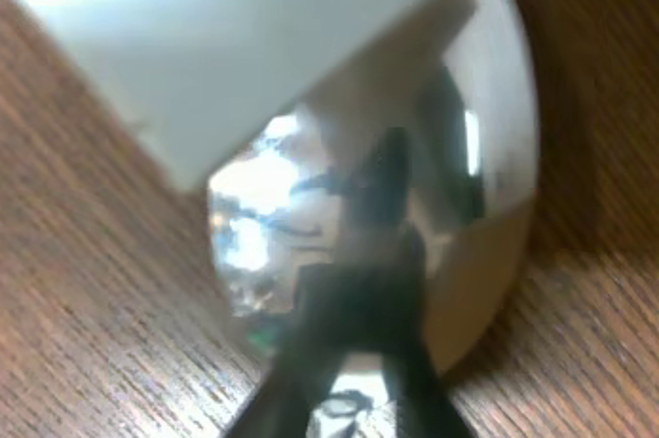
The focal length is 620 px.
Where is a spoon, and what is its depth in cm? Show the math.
Pixel: (371, 203)
Edges: (212, 228), (523, 243)
Span in pixels = √((523 − 212)² + (243 − 228)²) = 311 px
True span ≈ 4.5 cm
Distance = focal length × true span / span in pixels = 620 × 4.5 / 311 = 9.0 cm
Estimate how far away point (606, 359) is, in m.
0.096
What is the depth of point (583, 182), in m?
0.091
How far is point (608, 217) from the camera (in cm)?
9.2
